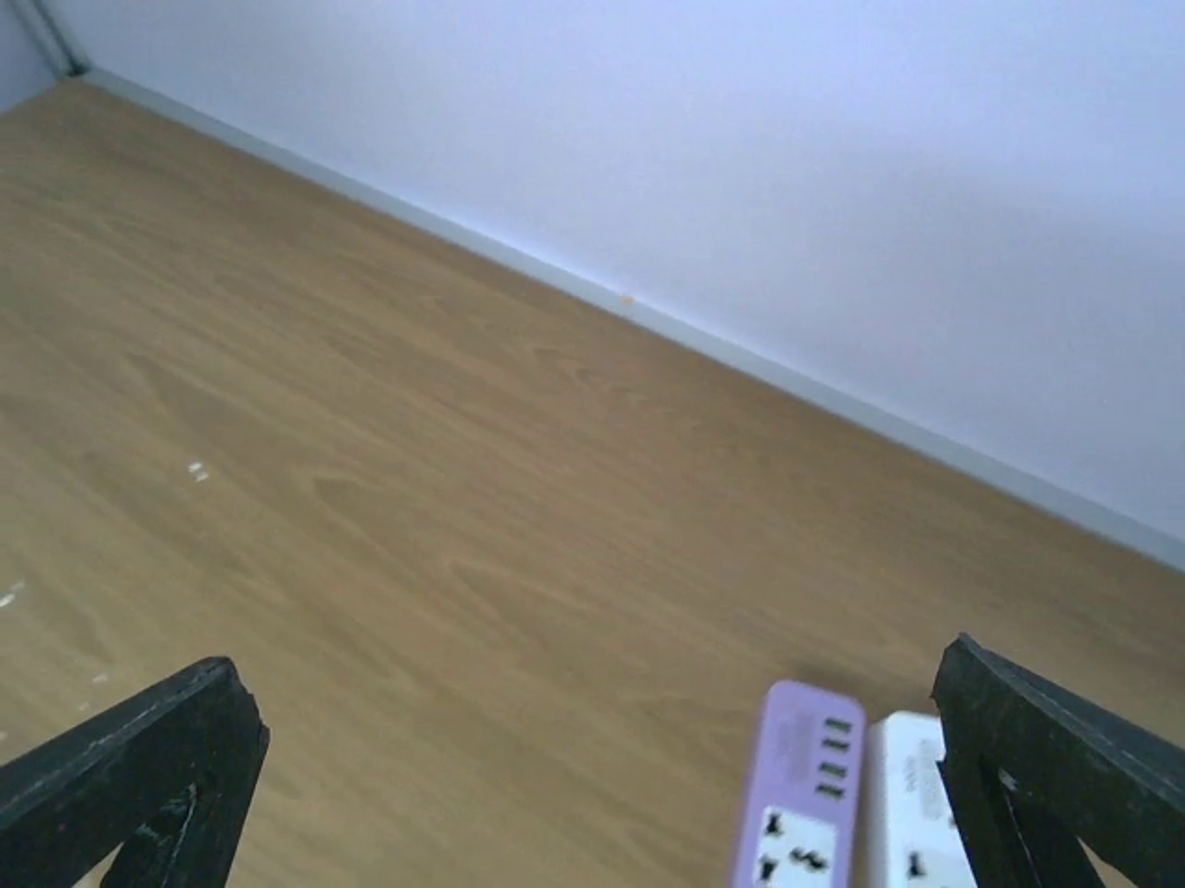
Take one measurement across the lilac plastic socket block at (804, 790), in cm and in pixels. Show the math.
Real span ≈ 5.1 cm
Edge pixels: (750, 782), (856, 799)
Span in the image = √((856 - 750)² + (799 - 782)²) = 107 px
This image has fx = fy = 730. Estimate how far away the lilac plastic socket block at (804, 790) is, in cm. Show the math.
Distance from the camera = focal length · real span / span in the image = 730 · 5.1 / 107 = 34.8 cm
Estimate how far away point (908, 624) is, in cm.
42.0
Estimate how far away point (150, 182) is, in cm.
62.6
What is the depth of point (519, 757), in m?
0.377
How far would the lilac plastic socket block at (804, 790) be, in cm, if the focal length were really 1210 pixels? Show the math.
Distance from the camera = focal length · real span / span in the image = 1210 · 5.1 / 107 = 57.7 cm
